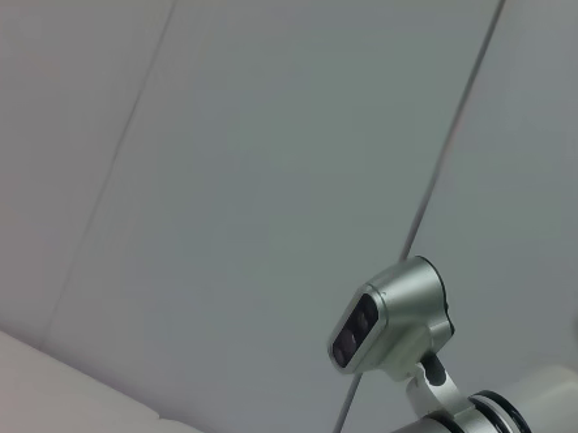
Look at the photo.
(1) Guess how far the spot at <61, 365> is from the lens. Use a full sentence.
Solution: The camera depth at the spot at <61, 365> is 940 mm.
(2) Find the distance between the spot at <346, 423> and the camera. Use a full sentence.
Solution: Measured from the camera, the spot at <346, 423> is 835 mm away.
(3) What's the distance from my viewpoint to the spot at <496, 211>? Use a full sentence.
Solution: The distance between the lens and the spot at <496, 211> is 815 mm.
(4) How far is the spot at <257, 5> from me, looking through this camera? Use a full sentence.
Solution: The spot at <257, 5> has a depth from the camera of 954 mm.
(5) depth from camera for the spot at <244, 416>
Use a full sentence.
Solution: The camera sees the spot at <244, 416> at a depth of 878 mm.
